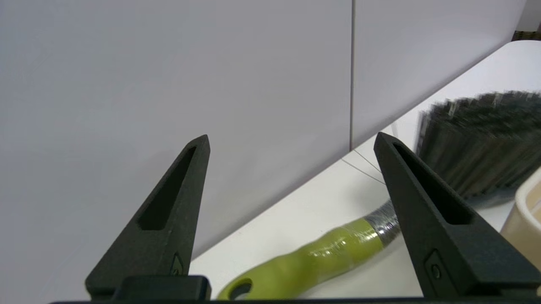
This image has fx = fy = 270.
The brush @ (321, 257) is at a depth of 19 cm.
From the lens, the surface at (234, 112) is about 21 cm away.
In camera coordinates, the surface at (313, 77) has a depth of 24 cm.
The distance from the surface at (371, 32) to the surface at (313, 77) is 8 cm.
